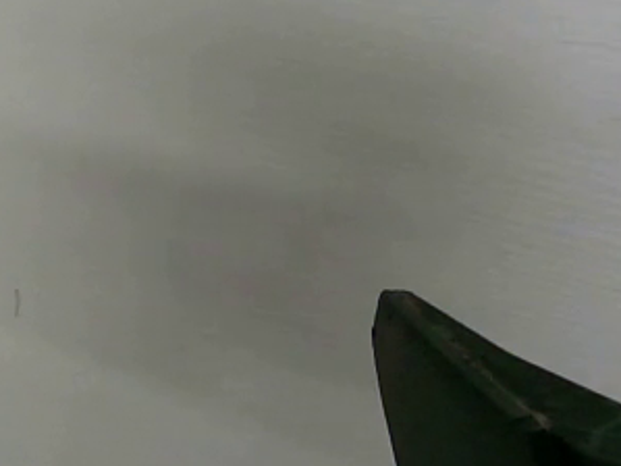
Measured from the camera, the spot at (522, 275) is 27.3 centimeters away.
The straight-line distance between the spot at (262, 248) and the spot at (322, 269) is 2.2 centimeters.
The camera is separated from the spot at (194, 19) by 25.8 centimeters.
